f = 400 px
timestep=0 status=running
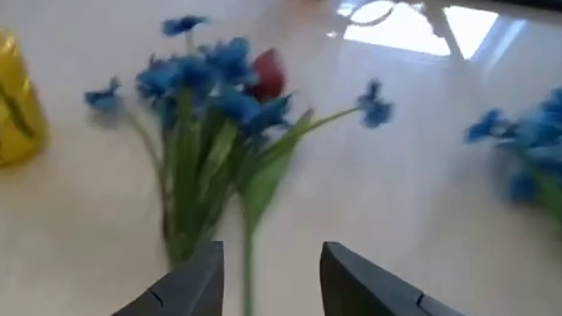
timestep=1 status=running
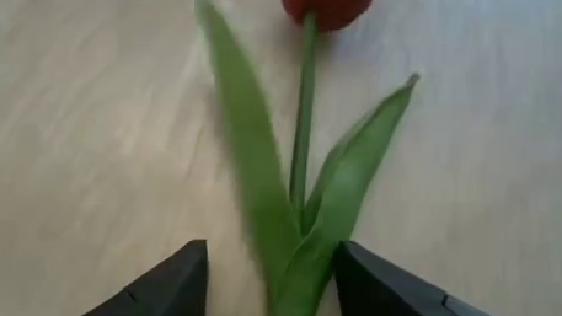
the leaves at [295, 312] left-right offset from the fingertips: 0.5 centimeters to the right
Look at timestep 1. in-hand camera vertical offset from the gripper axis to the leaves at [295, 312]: 0.8 centimeters down
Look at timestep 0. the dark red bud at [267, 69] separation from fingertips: 21.5 centimeters
